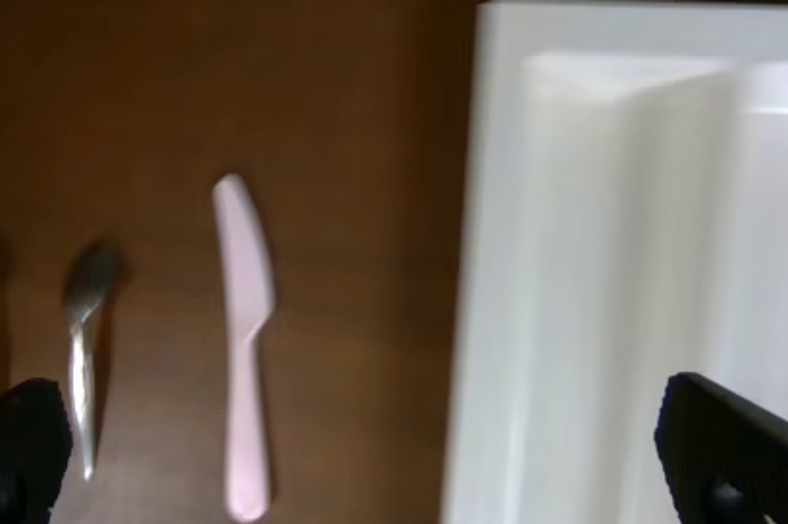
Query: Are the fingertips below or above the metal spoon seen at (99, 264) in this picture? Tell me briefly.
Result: The fingertips appear below the metal spoon seen at (99, 264) in the picture.
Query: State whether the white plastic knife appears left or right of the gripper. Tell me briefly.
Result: Going by the photo, left.
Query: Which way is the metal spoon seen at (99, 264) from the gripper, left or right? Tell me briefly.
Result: Left, I think.
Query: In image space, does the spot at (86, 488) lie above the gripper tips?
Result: No.
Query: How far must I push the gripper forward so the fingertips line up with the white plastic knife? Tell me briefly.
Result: Something like 20.1 centimetres.
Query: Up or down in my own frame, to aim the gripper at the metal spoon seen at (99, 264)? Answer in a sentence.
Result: Move the gripper down.
